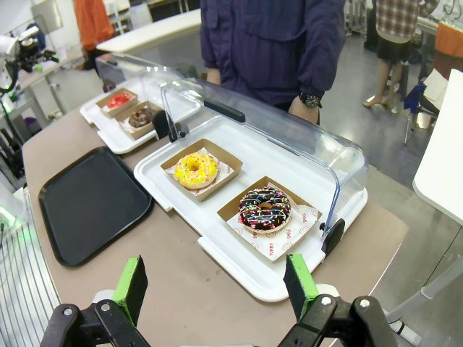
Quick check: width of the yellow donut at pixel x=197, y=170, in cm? Around 9.2 cm.
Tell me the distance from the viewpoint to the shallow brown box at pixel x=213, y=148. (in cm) Around 61.5 cm.
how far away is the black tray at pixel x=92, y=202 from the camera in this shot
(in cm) Around 57.0 cm.
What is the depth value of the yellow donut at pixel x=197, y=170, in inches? Around 22.0 in.
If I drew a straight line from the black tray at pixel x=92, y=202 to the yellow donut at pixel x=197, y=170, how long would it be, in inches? Around 10.8 in.
